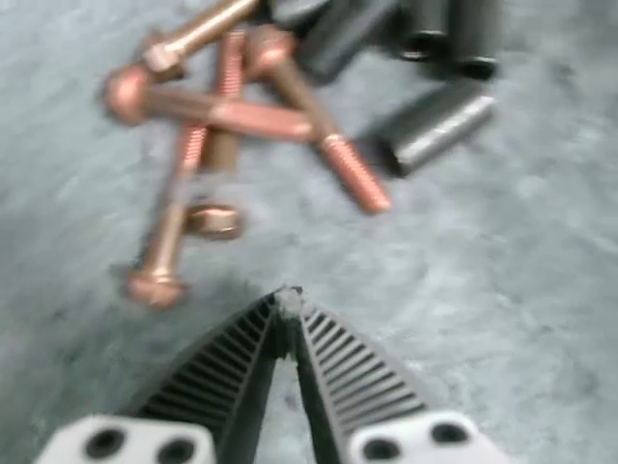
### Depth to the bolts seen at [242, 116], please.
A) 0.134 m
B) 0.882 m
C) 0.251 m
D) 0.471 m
A

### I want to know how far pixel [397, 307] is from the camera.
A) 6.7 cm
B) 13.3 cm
B

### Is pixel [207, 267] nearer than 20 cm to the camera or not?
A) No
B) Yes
B

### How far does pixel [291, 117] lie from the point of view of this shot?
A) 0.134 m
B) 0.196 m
A

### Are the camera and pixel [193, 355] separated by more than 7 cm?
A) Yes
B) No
A

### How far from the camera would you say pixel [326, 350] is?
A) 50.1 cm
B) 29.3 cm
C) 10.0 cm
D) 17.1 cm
C

